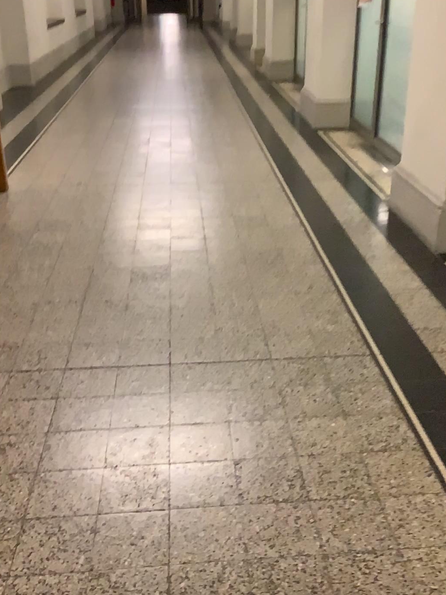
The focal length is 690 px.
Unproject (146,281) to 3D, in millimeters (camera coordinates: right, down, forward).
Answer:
(-377, -77, 3432)

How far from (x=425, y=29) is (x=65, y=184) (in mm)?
2561

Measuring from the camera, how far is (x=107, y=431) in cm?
232

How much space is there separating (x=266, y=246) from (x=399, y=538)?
221 centimetres

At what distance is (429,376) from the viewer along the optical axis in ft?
8.52

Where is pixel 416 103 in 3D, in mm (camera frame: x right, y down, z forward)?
(1165, -1169, 4094)

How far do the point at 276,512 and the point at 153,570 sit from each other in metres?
0.38

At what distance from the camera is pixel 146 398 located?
249cm

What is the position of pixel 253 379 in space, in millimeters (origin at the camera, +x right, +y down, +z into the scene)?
(117, 308, 2600)

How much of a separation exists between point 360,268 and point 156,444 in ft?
5.71

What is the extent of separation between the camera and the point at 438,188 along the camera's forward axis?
3.68 metres

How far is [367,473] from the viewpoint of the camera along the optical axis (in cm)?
211

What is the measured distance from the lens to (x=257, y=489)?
2045mm

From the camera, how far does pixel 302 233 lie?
13.2 ft

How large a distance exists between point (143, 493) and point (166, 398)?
50cm

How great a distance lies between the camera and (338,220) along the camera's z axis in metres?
4.23

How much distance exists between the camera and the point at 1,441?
228 centimetres

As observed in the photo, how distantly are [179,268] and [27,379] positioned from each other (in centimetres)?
117
